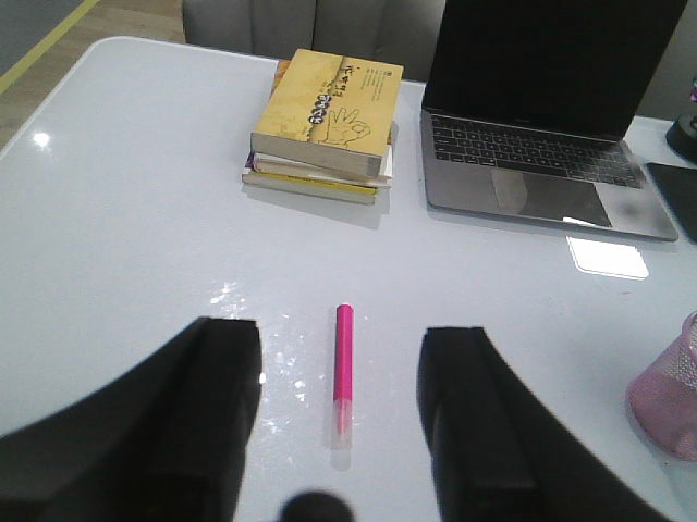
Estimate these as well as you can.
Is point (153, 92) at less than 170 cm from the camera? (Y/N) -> Y
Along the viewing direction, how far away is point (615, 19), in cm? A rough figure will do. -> 69
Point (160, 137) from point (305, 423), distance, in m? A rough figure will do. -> 0.40
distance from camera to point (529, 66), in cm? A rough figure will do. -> 72
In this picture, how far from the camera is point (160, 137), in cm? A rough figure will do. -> 64
